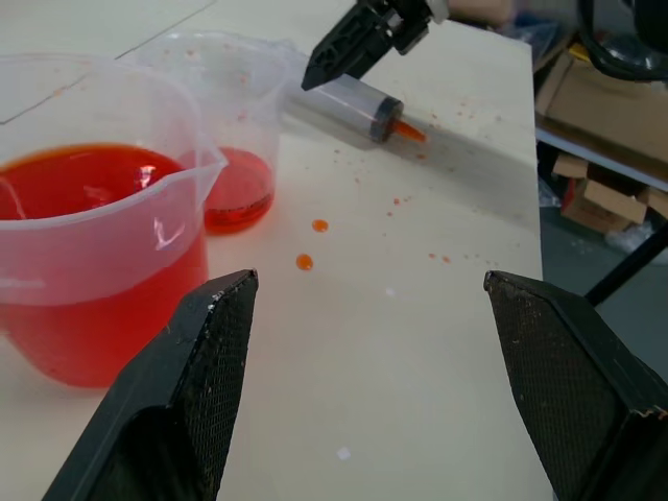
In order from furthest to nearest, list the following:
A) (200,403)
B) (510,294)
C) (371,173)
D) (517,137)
(517,137), (371,173), (510,294), (200,403)

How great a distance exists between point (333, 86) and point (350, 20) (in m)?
0.060

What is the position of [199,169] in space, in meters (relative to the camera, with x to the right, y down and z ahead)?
(-0.043, -0.027, 0.131)

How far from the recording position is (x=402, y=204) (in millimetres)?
296

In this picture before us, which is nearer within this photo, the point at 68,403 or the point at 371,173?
the point at 68,403

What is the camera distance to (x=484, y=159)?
0.357 meters

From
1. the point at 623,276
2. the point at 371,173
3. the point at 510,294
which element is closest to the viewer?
the point at 510,294

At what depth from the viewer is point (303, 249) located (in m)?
0.252

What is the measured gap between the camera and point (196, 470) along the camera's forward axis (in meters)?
0.063

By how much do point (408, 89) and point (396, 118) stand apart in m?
0.101

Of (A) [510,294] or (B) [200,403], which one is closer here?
(B) [200,403]

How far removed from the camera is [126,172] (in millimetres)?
174

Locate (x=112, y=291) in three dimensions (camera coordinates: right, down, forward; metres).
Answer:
(-0.073, 0.013, 0.135)

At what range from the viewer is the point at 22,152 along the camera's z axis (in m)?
0.166

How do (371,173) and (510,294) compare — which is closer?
(510,294)

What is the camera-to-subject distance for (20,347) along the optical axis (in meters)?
0.148

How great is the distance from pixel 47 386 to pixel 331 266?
149 millimetres

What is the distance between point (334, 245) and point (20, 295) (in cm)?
16.6

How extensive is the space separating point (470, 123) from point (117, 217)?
14.20 inches

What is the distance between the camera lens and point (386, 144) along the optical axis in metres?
0.344

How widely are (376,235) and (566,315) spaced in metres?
0.200

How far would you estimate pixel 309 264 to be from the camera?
24.5 centimetres

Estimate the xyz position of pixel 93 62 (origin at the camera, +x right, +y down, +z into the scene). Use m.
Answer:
(-0.093, -0.074, 0.157)
